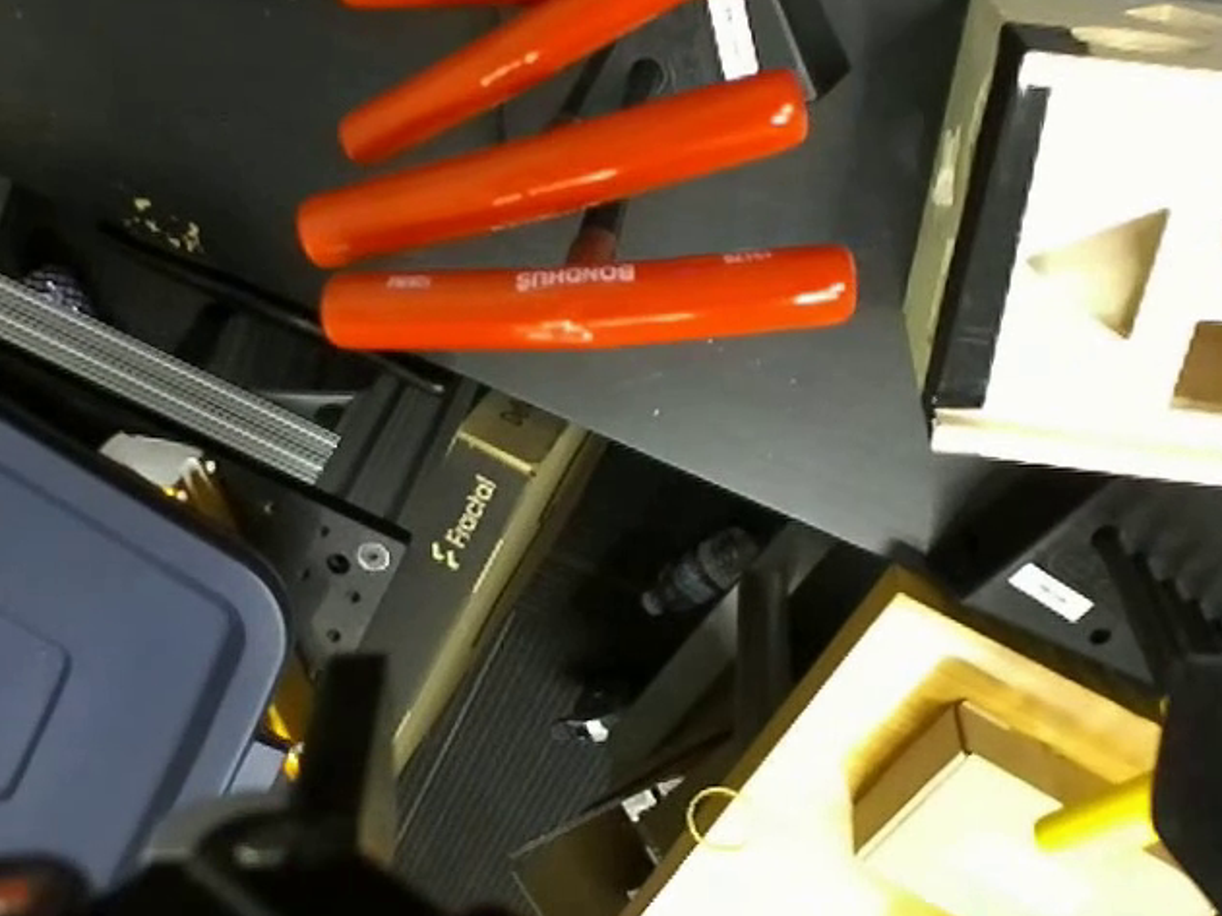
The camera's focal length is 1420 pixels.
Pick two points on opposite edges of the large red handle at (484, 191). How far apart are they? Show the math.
Actual size ~ 13.9 cm
Edges: (303, 242), (805, 103)
Size in pixels = sqrt((805 - 303)**2 + (242 - 103)**2) = 521 px
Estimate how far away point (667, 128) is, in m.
0.34
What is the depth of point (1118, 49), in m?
0.47
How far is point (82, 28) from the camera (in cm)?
64.3
